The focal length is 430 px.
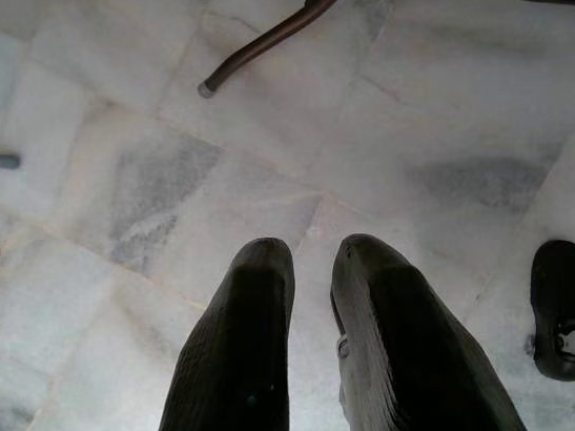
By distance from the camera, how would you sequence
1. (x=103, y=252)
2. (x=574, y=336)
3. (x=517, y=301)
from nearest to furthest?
(x=574, y=336)
(x=517, y=301)
(x=103, y=252)

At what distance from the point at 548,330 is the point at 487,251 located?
132 mm

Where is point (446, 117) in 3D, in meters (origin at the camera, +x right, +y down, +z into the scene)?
(0.246, -0.152, 0.661)

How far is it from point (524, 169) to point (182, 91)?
1.839ft

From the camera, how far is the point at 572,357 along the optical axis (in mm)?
564

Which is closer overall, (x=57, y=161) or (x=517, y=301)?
(x=517, y=301)

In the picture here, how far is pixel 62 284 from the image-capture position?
736 mm

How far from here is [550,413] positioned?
606mm

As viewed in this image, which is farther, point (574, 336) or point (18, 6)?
point (18, 6)

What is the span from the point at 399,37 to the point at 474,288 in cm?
40.9

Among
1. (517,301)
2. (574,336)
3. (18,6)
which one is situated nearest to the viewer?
(574,336)

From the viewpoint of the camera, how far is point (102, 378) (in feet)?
2.33

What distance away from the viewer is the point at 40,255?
2.452 ft

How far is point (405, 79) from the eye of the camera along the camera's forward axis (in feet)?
2.22

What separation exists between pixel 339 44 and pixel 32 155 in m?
0.58

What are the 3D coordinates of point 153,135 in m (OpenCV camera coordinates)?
(-0.229, -0.138, 0.731)

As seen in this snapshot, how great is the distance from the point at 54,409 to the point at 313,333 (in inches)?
18.62

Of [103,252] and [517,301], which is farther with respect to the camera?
[103,252]

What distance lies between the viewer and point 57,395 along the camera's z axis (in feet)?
2.37

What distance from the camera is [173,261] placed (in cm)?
70.8

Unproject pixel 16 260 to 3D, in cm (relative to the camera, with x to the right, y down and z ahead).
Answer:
(-48.8, 8.1, 75.4)

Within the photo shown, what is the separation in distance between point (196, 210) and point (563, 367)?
1.913ft

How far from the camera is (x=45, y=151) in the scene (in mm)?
765
